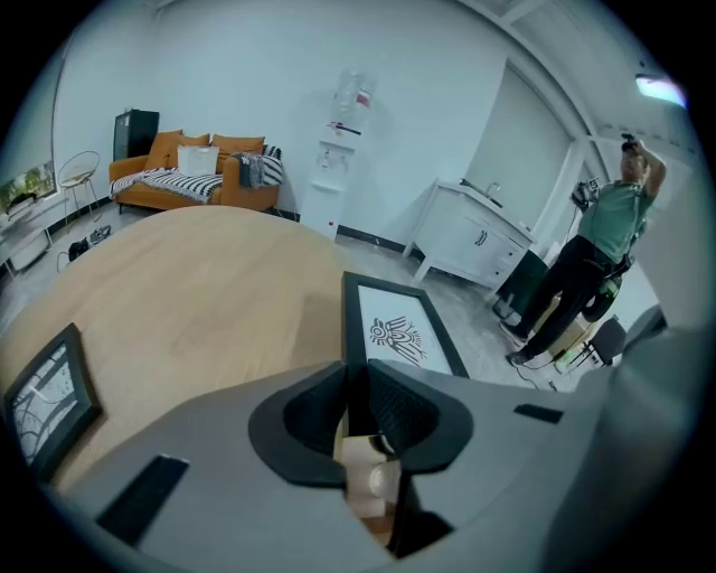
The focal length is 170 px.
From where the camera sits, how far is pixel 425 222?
4.601 feet

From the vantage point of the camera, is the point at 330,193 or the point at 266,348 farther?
the point at 330,193

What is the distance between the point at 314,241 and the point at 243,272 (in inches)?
6.59

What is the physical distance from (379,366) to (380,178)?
1533 millimetres

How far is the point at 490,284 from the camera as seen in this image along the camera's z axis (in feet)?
4.50

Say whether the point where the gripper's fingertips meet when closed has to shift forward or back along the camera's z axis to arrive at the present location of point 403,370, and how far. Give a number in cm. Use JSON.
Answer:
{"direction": "back", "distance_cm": 2.8}

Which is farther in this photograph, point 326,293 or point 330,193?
point 330,193

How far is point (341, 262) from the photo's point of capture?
0.30 meters

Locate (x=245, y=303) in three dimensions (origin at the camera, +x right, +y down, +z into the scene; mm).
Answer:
(-122, 23, 166)

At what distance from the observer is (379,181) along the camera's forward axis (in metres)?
1.31

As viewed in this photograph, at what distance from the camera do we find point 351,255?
51.93 inches

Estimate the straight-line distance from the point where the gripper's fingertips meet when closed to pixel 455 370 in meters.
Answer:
0.08

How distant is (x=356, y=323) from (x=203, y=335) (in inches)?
5.62

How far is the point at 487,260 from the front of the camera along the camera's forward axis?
1.22 metres

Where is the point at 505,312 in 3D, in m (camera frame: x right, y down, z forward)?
(1.444, 0.291, 1.318)

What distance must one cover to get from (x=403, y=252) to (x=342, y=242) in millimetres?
627

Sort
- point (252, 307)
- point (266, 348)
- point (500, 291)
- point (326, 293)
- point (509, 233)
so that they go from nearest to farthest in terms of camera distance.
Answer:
point (266, 348)
point (252, 307)
point (326, 293)
point (509, 233)
point (500, 291)

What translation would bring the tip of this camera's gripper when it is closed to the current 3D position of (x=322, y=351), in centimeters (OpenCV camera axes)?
(-4.1, 1.4, 4.6)

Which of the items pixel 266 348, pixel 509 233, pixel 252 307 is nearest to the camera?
pixel 266 348

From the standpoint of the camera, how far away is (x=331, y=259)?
11.81 inches

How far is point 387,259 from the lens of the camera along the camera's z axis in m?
1.48

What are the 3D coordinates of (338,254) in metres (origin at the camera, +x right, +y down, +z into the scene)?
(-0.035, -0.055, 0.321)

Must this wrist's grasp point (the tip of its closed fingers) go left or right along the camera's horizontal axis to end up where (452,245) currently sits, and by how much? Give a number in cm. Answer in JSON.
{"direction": "right", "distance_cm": 71.3}

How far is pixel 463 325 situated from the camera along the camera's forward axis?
103.3 centimetres

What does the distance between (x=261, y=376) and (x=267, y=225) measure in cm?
31.4

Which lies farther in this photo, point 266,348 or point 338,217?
point 338,217

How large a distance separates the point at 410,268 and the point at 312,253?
1.31 meters
